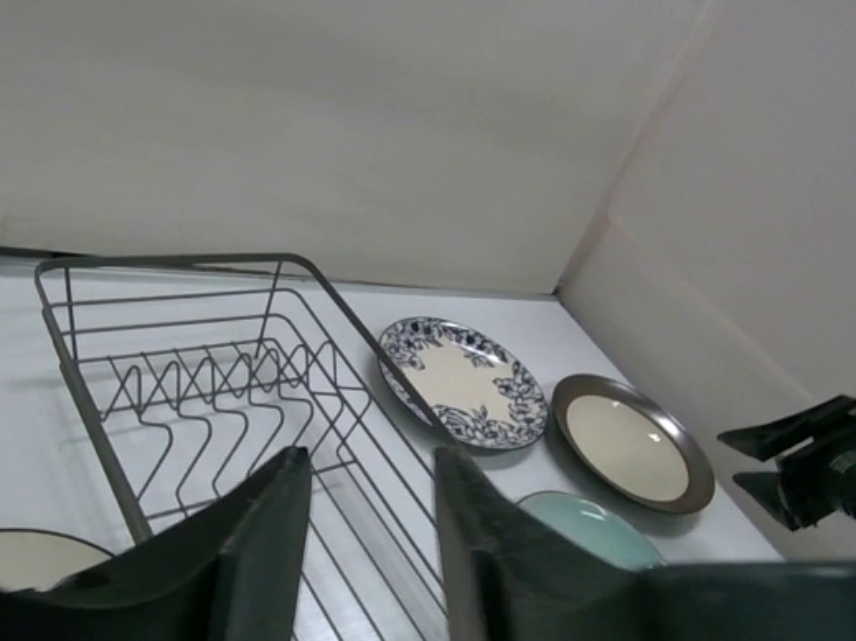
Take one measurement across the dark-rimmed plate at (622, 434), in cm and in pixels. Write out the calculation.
Actual size: about 22.1 cm
Edge pixels: (557, 385), (708, 502)
Size in the image = sqrt((708 - 557)^2 + (502 - 385)^2) = 191 px
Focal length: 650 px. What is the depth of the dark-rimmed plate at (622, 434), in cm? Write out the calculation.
Distance from the camera = focal length * actual size / size in the image = 650 * 22.1 / 191 = 75.2 cm
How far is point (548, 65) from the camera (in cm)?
78.3
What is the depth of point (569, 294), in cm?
109.9
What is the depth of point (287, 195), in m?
0.74
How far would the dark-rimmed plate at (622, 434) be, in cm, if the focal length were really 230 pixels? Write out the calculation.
Distance from the camera = focal length * actual size / size in the image = 230 * 22.1 / 191 = 26.6 cm
